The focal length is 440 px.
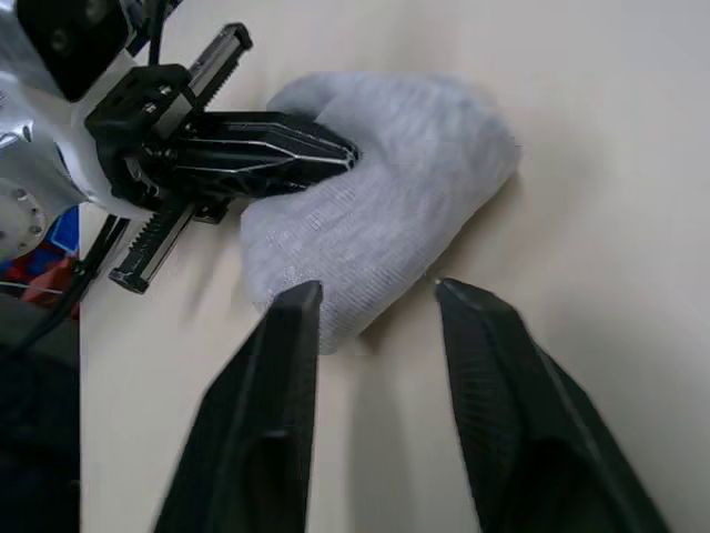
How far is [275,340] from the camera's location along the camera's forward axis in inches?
2.85

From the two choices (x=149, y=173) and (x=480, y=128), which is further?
(x=149, y=173)

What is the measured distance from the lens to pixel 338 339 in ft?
0.399

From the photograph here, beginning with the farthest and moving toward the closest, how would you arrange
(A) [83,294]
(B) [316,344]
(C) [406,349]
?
(A) [83,294] → (C) [406,349] → (B) [316,344]

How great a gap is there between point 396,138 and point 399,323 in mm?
56

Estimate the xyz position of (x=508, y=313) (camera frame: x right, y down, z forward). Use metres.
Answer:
(0.026, 0.009, 0.075)

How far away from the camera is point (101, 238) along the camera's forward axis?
28.7cm

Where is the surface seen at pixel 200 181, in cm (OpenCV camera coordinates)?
(-6.1, -3.1, 16.8)

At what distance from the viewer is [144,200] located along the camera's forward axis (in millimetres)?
182

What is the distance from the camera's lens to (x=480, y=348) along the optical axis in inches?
2.86

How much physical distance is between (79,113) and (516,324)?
0.546ft

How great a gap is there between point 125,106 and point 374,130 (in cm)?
9.3

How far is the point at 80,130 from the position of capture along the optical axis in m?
0.159

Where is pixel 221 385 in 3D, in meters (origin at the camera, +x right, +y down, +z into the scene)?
(-0.021, 0.019, 0.067)

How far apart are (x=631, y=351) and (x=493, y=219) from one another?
54mm

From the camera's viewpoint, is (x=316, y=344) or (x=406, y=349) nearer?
(x=316, y=344)

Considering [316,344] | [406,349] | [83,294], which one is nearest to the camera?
[316,344]

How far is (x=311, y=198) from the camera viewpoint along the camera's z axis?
0.458 ft

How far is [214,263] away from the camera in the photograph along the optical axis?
0.228 m

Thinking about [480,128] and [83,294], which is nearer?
[480,128]

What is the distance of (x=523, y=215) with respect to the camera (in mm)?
129

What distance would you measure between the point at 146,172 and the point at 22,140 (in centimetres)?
7.2
